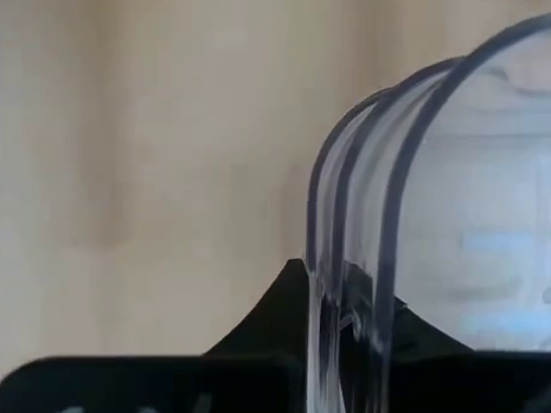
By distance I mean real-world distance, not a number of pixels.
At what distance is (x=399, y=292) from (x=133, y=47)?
188mm

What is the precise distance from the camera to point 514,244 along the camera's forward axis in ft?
0.720

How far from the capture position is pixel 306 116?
0.202m

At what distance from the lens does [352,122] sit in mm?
205

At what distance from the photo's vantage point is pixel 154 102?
0.191m

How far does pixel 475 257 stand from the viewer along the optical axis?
0.711 ft

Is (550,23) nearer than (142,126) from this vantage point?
No

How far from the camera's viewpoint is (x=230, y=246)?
20.2 cm

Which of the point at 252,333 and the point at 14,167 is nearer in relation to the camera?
the point at 252,333

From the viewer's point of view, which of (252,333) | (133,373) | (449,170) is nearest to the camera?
(133,373)

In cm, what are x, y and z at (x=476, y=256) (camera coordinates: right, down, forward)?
(11.6, 2.9, 21.7)

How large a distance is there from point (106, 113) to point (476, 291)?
0.222 m

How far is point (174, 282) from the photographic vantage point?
199mm

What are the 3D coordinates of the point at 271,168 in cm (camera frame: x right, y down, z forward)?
(-0.2, -2.0, 20.1)

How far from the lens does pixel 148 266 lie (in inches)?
7.74

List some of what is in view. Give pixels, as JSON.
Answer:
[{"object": "clear basket", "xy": [524, 230]}]

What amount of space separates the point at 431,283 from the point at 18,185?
0.720 ft

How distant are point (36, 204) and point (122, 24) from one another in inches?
3.78
